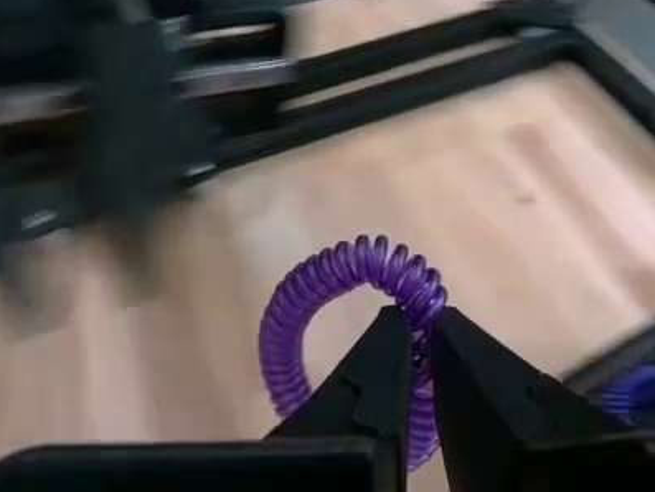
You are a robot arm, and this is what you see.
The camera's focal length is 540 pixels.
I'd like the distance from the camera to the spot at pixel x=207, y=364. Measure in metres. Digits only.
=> 0.310
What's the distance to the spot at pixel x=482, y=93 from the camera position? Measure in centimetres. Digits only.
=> 41.7
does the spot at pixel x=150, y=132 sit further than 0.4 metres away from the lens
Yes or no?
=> No
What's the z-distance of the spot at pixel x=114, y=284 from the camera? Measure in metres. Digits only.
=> 0.350
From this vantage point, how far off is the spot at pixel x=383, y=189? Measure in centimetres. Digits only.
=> 37.0
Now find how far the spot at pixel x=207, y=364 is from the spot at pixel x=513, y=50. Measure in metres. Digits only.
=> 0.335
